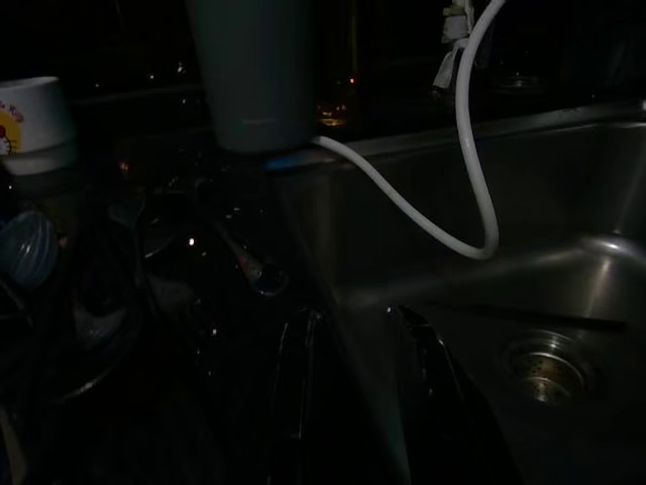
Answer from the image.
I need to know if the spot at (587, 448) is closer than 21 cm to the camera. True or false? False.
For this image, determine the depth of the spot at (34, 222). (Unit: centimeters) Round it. I'd say 24 cm.
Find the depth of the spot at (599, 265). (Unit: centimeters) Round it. The depth is 57 cm.
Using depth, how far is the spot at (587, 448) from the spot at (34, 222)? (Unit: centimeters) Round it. My estimate is 48 cm.
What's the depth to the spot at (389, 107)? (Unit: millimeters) 531 mm or so.
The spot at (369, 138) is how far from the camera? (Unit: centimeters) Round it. About 48 cm from the camera.
